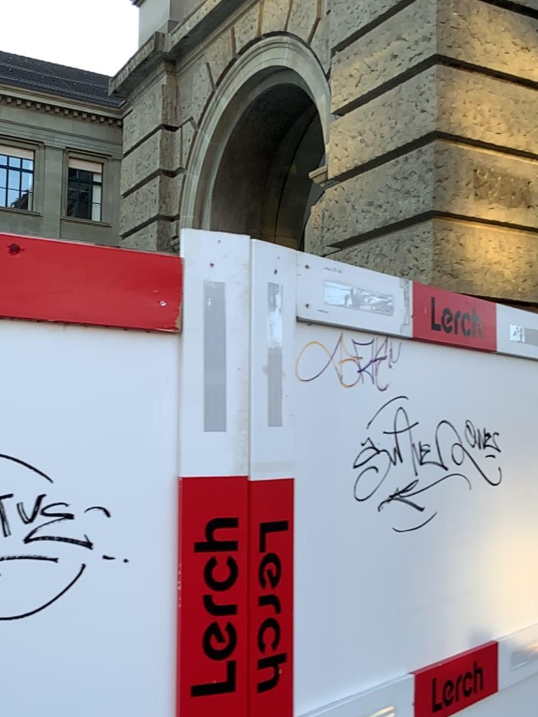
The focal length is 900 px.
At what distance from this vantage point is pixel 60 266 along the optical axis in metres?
1.62

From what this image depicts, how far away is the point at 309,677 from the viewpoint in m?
1.98

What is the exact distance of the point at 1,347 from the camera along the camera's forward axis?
158cm

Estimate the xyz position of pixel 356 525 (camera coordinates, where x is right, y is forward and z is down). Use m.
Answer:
(0.20, 2.11, 0.39)

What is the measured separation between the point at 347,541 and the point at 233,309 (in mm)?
649

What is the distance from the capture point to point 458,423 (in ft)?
8.28

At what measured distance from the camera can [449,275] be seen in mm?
2690

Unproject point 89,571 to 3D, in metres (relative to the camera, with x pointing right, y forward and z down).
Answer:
(-0.33, 1.65, 0.40)

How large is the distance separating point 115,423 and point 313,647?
2.36ft

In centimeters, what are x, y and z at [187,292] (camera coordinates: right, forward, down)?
(-16, 180, -13)

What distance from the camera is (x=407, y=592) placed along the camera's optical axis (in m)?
2.28

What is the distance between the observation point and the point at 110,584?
1.67 metres

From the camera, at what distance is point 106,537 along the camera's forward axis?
65.7 inches

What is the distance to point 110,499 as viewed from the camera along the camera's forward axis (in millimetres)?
1675
